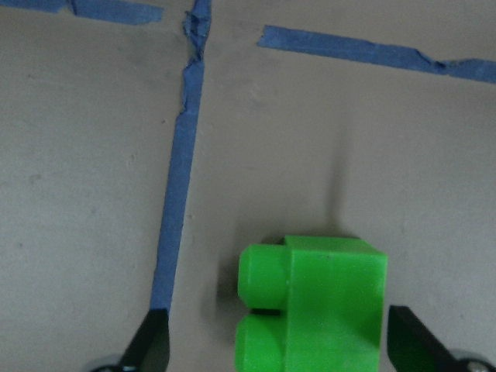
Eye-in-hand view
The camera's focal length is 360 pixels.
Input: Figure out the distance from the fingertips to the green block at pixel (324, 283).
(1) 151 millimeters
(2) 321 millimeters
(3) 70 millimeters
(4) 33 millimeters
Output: 4
